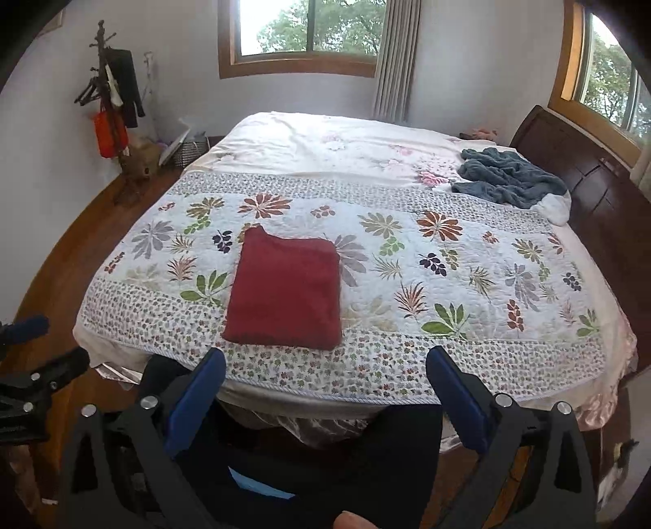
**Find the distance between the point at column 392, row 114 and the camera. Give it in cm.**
169.8

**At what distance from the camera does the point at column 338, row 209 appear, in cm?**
80.3

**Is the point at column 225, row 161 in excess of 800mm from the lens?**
yep

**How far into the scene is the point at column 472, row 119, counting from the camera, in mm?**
1626

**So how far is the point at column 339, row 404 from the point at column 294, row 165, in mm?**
951

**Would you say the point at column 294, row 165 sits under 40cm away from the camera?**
nope

